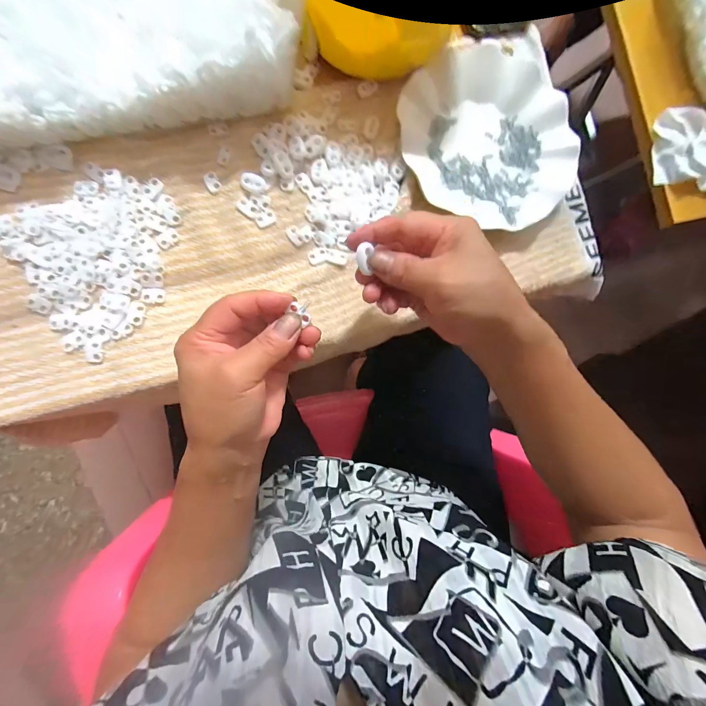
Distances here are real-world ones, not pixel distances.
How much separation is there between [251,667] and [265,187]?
1.107ft

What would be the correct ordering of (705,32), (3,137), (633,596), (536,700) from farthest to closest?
(705,32) → (3,137) → (633,596) → (536,700)

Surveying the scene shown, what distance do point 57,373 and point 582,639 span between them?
0.395 m

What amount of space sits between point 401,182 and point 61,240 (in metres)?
0.306

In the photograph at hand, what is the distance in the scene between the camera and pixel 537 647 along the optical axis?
15.5 centimetres

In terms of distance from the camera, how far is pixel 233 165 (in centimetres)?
29.1

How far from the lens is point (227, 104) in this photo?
26.6 centimetres

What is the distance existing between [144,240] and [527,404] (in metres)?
0.351

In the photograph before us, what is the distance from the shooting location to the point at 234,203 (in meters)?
0.290

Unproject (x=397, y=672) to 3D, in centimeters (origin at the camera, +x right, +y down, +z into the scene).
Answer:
(2.2, 15.7, 15.6)

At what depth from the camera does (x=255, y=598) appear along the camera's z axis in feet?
0.598

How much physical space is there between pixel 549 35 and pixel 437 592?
4.147 feet

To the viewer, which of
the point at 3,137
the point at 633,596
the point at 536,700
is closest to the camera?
the point at 536,700

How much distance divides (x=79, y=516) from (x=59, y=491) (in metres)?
0.073

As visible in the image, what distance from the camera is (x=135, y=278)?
275mm

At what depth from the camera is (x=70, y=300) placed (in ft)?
0.873

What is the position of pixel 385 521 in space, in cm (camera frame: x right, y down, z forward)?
(2.3, 11.8, 22.2)

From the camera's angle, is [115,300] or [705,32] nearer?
[115,300]

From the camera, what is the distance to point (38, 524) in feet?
2.279

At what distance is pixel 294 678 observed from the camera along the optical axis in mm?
152

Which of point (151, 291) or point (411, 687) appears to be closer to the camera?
point (411, 687)

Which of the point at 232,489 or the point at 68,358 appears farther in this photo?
the point at 68,358

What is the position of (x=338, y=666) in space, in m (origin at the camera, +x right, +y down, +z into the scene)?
(-0.007, 0.151, 0.153)
